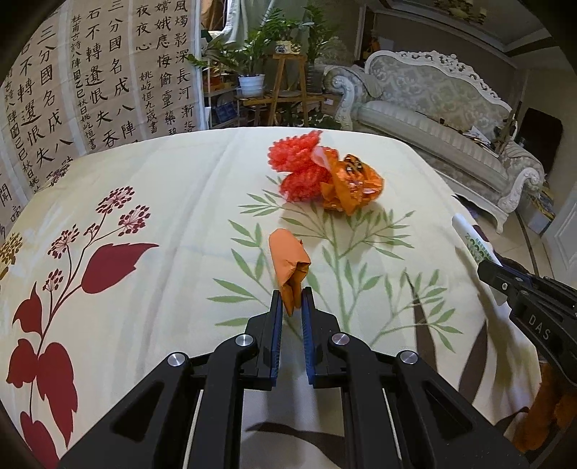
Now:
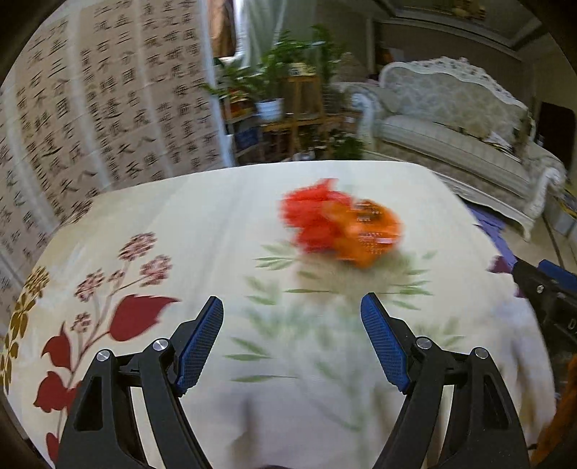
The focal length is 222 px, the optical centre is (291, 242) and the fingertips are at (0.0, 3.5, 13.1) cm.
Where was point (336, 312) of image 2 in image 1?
[323, 255]
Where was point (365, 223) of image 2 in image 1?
[351, 173]
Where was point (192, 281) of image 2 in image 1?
[172, 228]
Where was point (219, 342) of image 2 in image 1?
[202, 284]
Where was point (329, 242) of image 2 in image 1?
[317, 189]
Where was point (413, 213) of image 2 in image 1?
[393, 178]
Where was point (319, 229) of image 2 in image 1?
[308, 175]
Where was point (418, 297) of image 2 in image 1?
[399, 247]
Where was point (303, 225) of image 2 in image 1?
[293, 170]
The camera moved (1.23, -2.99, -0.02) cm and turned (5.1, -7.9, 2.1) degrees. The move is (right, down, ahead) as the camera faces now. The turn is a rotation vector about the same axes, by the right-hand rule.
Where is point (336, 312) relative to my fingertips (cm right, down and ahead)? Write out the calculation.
Same point in image 1: (323, 255)
Lens distortion: too large to triangulate
Depth ≈ 16.0 cm
Right of the camera ≈ 3.4 cm
Down from the camera ≈ 5.3 cm
Offset = (right, down, depth) − fingertips = (3.4, 5.3, 16.0) − (0.0, 3.5, 13.1) = (3.4, 1.8, 2.9) cm
Would closing now pinch that exact spot? no
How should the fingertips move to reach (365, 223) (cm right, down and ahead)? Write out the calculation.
Same point in image 1: (351, 173)
Lens distortion: too large to triangulate
Depth ≈ 17.0 cm
Right of the camera ≈ 5.9 cm
Down from the camera ≈ -1.5 cm
Offset = (right, down, depth) − fingertips = (5.9, -1.5, 17.0) − (0.0, 3.5, 13.1) = (5.9, -5.0, 3.9) cm
Would closing now pinch that exact spot? no
